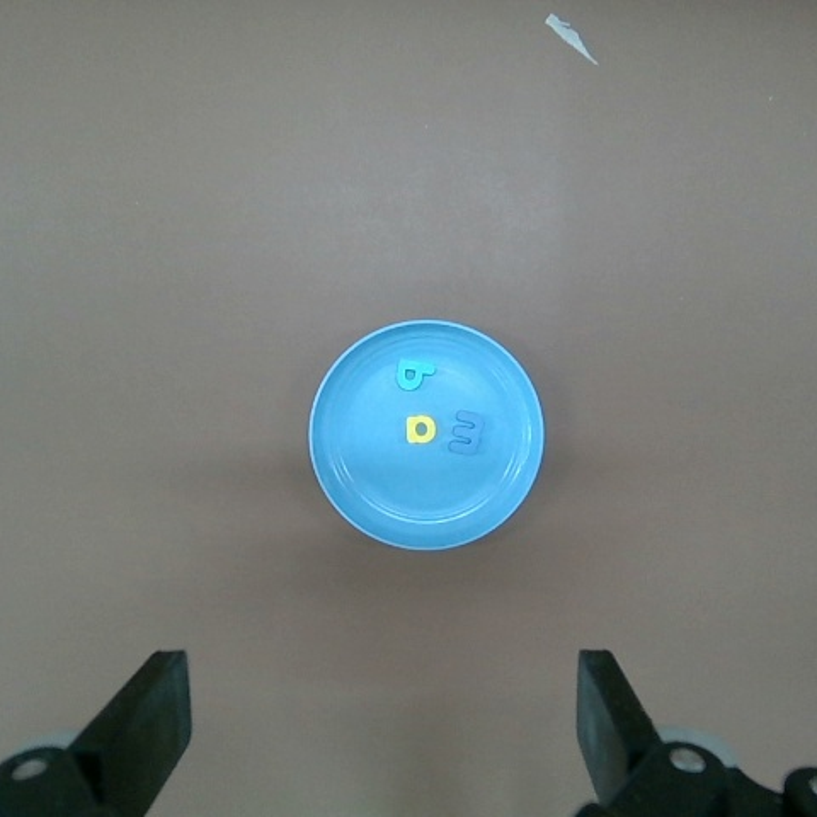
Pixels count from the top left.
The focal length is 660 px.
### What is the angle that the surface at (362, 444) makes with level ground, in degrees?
7°.

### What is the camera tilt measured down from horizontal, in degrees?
82°.

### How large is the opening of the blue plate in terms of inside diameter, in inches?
7 inches.

